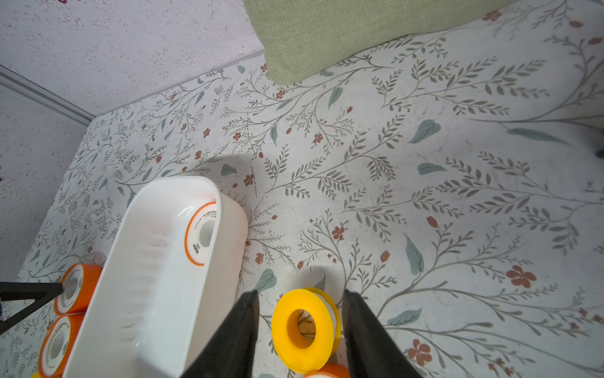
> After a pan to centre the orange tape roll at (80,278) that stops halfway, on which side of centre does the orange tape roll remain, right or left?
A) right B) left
B) left
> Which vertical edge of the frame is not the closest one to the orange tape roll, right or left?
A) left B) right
B) right
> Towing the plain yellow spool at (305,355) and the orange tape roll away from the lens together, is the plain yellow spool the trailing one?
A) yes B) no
A) yes
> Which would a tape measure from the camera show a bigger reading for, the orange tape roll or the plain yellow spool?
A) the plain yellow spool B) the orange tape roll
B) the orange tape roll
